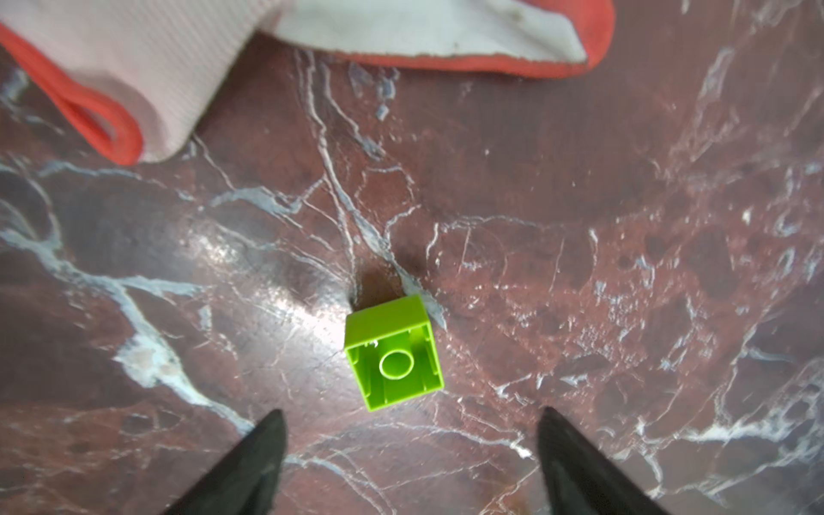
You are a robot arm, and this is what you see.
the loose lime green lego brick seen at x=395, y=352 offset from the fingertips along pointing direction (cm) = 2.5
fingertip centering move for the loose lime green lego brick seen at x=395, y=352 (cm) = 0.7 left, 0.3 up
